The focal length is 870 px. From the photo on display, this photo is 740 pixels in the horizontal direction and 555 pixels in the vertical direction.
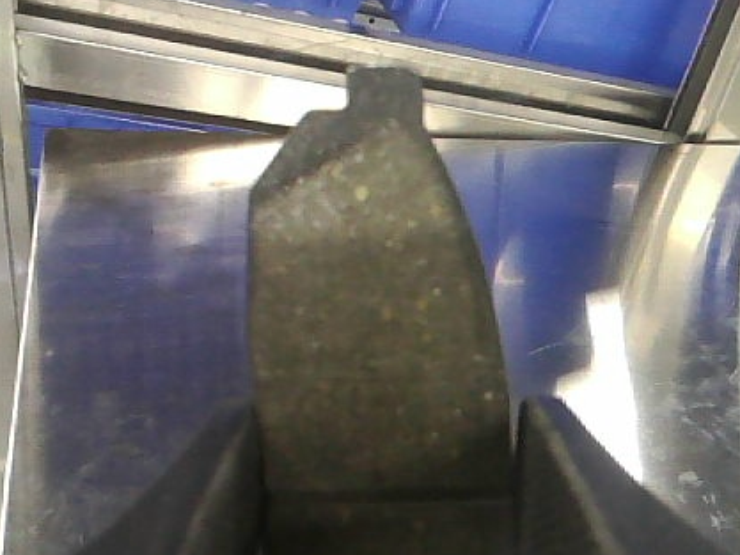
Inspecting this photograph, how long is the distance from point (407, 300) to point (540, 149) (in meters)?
0.663

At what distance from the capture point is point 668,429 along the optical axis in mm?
487

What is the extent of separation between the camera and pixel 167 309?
0.497 meters

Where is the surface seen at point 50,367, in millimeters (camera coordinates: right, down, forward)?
(-160, 45, 450)

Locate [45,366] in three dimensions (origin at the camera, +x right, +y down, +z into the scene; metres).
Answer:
(-0.163, 0.044, 0.450)

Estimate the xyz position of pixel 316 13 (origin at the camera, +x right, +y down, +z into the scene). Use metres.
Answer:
(-0.048, -0.240, 0.785)

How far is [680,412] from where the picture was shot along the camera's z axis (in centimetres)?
50.1

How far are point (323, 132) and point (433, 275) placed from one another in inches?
0.93

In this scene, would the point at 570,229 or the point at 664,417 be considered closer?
the point at 664,417

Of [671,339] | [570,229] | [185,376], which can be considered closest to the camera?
[185,376]

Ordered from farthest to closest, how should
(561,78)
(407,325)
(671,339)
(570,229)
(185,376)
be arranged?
(561,78) > (570,229) > (671,339) > (185,376) > (407,325)

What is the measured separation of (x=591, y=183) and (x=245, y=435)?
64.2cm

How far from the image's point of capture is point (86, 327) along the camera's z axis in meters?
0.476

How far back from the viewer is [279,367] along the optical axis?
0.358ft

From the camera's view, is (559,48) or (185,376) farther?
(559,48)

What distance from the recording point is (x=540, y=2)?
78.2 centimetres

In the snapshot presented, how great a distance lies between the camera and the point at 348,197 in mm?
107

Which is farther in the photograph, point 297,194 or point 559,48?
point 559,48

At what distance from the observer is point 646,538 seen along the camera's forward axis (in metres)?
0.084

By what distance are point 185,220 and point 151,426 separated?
0.584ft

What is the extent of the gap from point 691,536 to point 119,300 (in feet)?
1.465

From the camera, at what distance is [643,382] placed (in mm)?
516

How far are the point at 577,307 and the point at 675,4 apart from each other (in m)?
0.402
